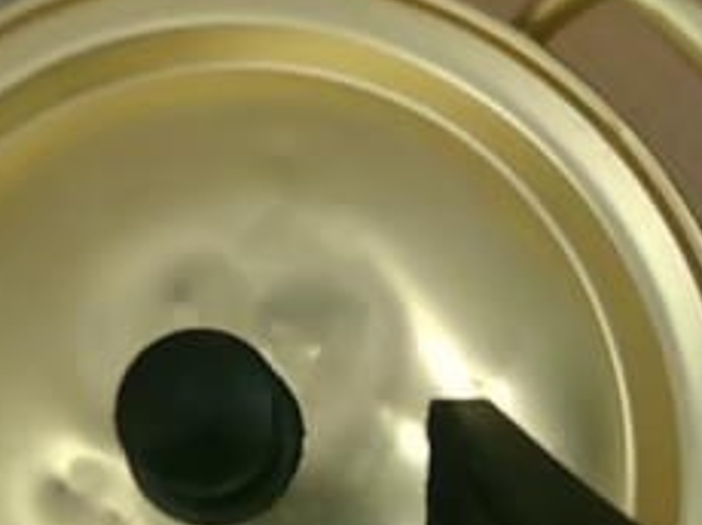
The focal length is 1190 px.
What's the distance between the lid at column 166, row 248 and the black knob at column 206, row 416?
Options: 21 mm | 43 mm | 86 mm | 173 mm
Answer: 43 mm
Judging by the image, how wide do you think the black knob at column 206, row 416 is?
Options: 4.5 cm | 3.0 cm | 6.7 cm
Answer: 3.0 cm
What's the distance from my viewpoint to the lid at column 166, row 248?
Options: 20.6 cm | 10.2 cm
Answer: 20.6 cm
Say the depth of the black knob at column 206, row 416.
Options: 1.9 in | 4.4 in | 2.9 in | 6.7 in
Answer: 6.7 in
